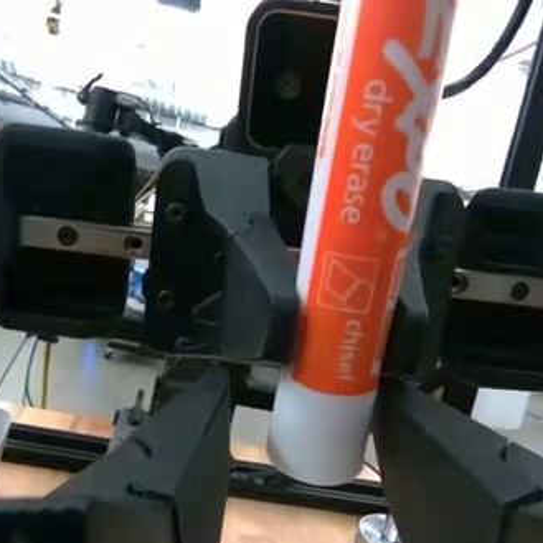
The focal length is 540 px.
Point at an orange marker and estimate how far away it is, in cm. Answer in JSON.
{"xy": [391, 38], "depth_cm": 7.5}
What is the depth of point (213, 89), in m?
4.264
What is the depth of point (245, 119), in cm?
17.8
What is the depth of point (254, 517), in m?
0.651
